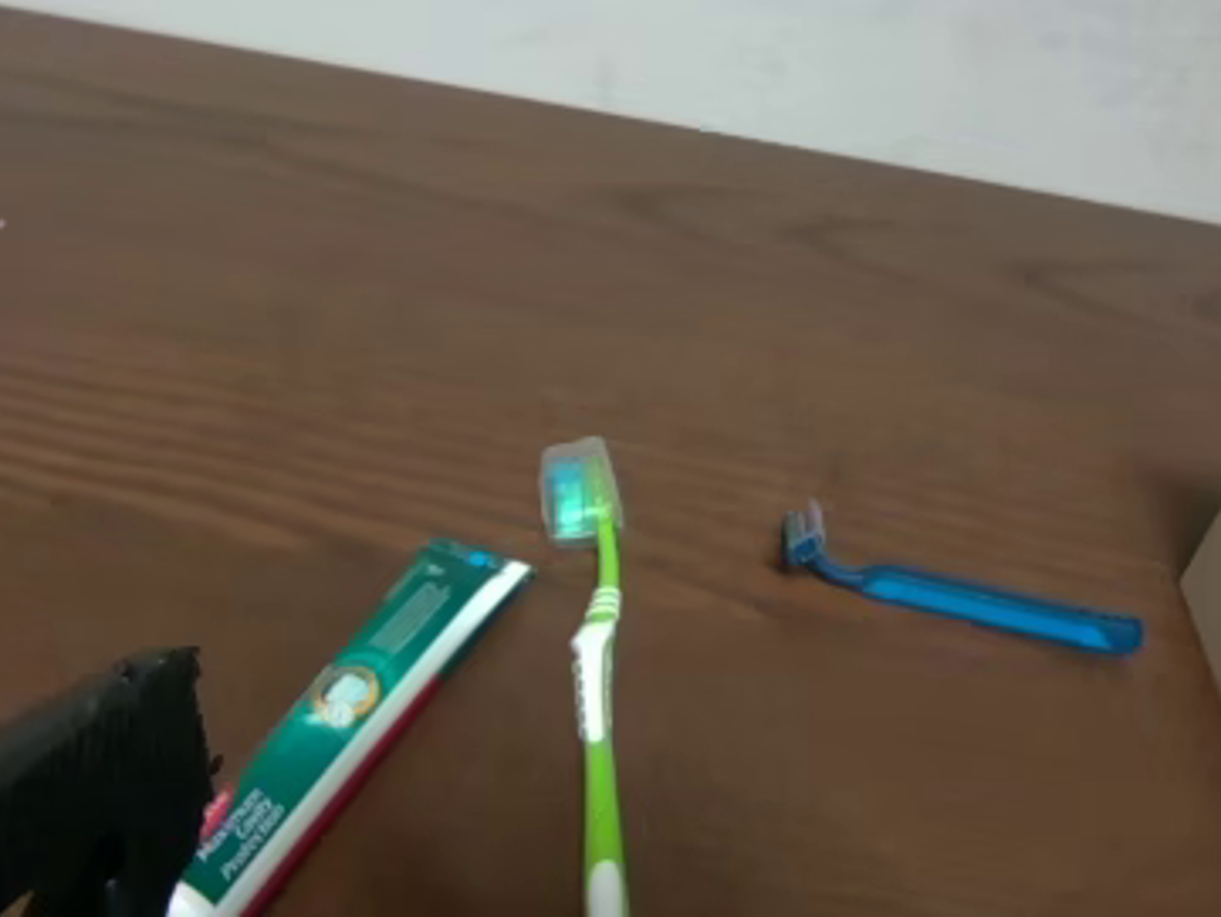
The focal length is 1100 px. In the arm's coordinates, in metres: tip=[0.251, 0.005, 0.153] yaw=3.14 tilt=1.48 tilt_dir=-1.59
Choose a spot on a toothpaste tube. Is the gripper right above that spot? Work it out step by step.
Toothpaste tube: pixel (343, 725)
Spot straight below the gripper: below the picture
Offset right in the picture ≈ -0.055 m
Offset up in the picture ≈ 0.099 m
Picture right, in the arm's axes = (cos(yaw), sin(yaw)) = (cos(3.14), sin(3.14)) = (-1.000, 0.002)
Picture up, in the arm's axes = (-sin(yaw), cos(yaw)) = (-0.002, -1.000)
Move = offset right × picture right + offset up × picture up = -0.055 × (-1.000, 0.002) + 0.099 × (-0.002, -1.000) = (0.055, -0.099) m
Target = tip + move = (0.251, 0.005) + (0.055, -0.099) = (0.306, -0.094) m
Distance to move = √(0.055² + (-0.099)²) = 0.113 m
Lined up (within 0.02 m)? 0.113 ≥ 0.02, so no
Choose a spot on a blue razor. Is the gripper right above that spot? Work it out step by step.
Blue razor: pixel (1043, 617)
Spot straight below the gripper: below the picture
Offset right in the picture ≈ 0.134 m
Offset up in the picture ≈ 0.170 m
Picture right, in the arm's axes = (cos(yaw), sin(yaw)) = (cos(3.14), sin(3.14)) = (-1.000, 0.002)
Picture up, in the arm's axes = (-sin(yaw), cos(yaw)) = (-0.002, -1.000)
Move = offset right × picture right + offset up × picture up = 0.134 × (-1.000, 0.002) + 0.170 × (-0.002, -1.000) = (-0.134, -0.170) m
Target = tip + move = (0.251, 0.005) + (-0.134, -0.170) = (0.117, -0.165) m
Distance to move = √((-0.134)² + (-0.170)²) = 0.216 m
Lined up (within 0.02 m)? 0.216 ≥ 0.02, so no
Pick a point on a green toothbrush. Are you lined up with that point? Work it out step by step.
Green toothbrush: pixel (583, 512)
Spot straight below the gripper: below the picture
Offset right in the picture ≈ -0.007 m
Offset up in the picture ≈ 0.187 m
Picture right, in the arm's axes = (cos(yaw), sin(yaw)) = (cos(3.14), sin(3.14)) = (-1.000, 0.002)
Picture up, in the arm's axes = (-sin(yaw), cos(yaw)) = (-0.002, -1.000)
Move = offset right × picture right + offset up × picture up = -0.007 × (-1.000, 0.002) + 0.187 × (-0.002, -1.000) = (0.007, -0.187) m
Target = tip + move = (0.251, 0.005) + (0.007, -0.187) = (0.258, -0.182) m
Distance to move = √(0.007² + (-0.187)²) = 0.187 m
Lined up (within 0.02 m)? 0.187 ≥ 0.02, so no
